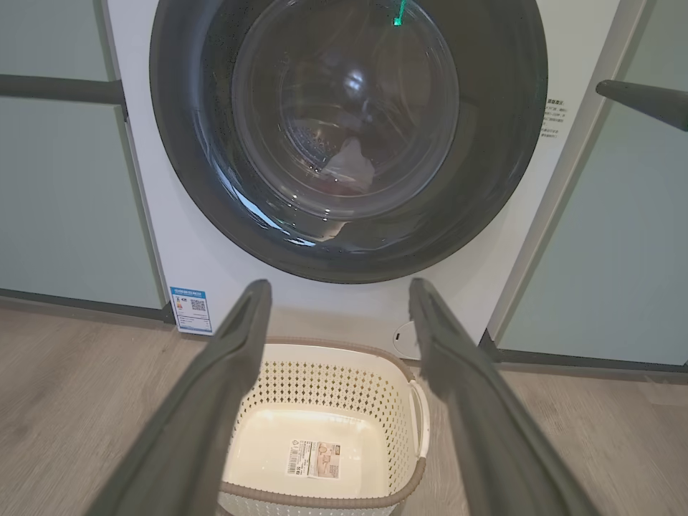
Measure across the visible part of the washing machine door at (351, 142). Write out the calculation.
Real size ≈ 48.1 cm
Endpoints: (163, 142), (536, 142)
Size in pixels = 536 - 163 = 373 px
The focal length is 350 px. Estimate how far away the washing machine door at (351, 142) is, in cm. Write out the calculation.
Distance from the camera = focal length · real size / size in pixels = 350 · 48.1 / 373 = 45.1 cm
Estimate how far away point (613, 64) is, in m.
0.411
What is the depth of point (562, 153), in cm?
47.8
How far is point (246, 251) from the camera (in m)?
0.549
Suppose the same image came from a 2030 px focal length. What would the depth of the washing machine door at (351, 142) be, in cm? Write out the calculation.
Distance from the camera = focal length · real size / size in pixels = 2030 · 48.1 / 373 = 261.8 cm
